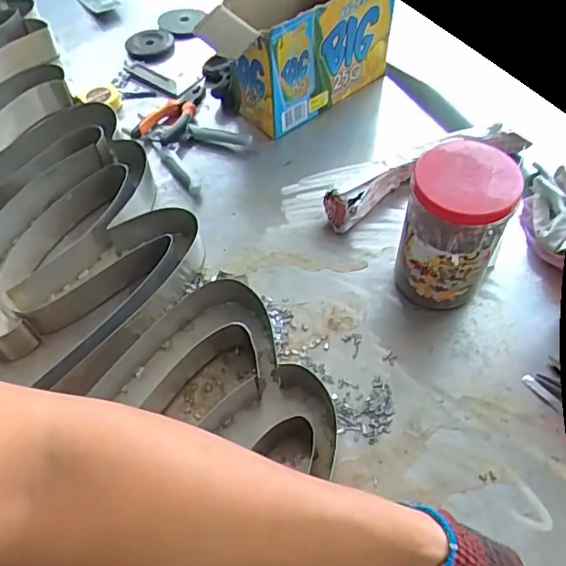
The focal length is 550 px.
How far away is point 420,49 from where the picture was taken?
0.90 metres

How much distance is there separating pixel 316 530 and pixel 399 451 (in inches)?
10.08

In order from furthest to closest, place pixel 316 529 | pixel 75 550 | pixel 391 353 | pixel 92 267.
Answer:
1. pixel 92 267
2. pixel 391 353
3. pixel 316 529
4. pixel 75 550

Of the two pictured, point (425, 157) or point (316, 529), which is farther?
point (425, 157)

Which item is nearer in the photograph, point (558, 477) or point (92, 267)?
point (558, 477)

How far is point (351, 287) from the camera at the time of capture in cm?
66.8

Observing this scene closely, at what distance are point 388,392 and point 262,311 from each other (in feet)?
0.55

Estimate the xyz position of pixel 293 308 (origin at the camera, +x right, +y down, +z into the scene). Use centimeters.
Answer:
(1.2, 3.0, 64.6)

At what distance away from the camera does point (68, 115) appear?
818 mm

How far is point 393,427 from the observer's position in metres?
0.56

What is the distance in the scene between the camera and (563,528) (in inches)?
19.54

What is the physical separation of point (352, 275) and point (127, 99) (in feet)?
1.67

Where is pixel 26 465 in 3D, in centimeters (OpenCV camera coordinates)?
(-11.8, 8.4, 25.1)

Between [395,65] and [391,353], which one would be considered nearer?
[391,353]

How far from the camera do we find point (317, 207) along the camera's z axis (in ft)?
2.41

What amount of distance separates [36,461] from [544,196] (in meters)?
0.66

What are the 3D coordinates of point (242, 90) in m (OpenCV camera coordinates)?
(-0.064, -0.301, 0.857)

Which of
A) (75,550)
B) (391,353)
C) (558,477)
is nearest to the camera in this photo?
(75,550)

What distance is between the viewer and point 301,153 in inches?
33.27

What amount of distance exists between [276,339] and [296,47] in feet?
1.35

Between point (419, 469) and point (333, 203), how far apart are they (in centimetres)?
33.5

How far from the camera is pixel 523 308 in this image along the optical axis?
25.12 inches

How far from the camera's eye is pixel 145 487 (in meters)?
0.27
